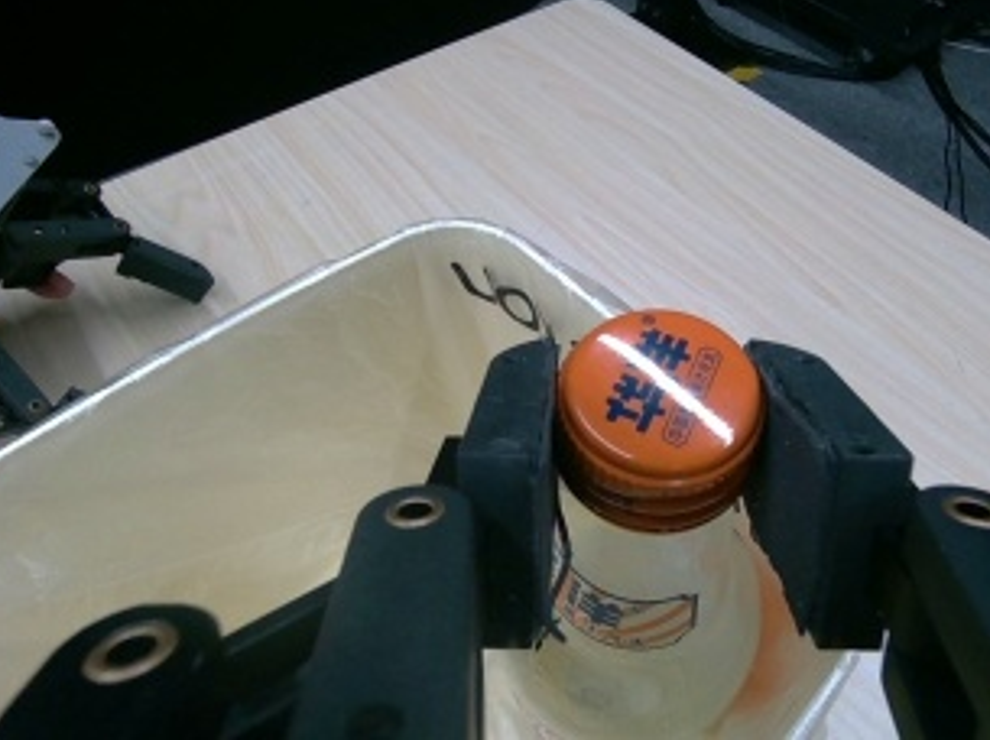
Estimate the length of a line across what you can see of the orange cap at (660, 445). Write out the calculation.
Actual size: about 2.9 cm
Edge pixels: (660, 313), (660, 530)
Size in pixels = 530 - 313 = 217 px
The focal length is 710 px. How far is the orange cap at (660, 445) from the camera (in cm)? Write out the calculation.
Distance = focal length * actual size / size in pixels = 710 * 2.9 / 217 = 9.5 cm
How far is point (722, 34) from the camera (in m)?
1.555
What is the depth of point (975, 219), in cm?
132.1
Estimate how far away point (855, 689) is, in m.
0.267
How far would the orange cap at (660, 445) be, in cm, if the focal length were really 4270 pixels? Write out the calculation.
Distance = focal length * actual size / size in pixels = 4270 * 2.9 / 217 = 57.1 cm
